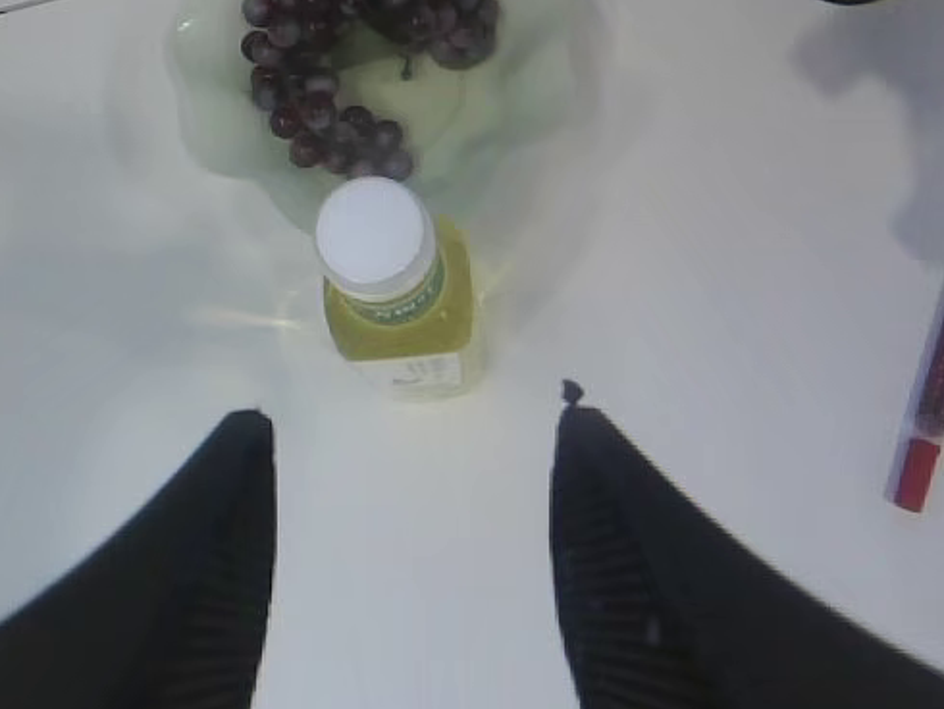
lateral correction for the dark grape near 284,124:
Left
end effector tip to the bottle distance:
20.4 centimeters
the dark grape near 284,124 forward distance from tips along the tool axis:
41.8 centimeters
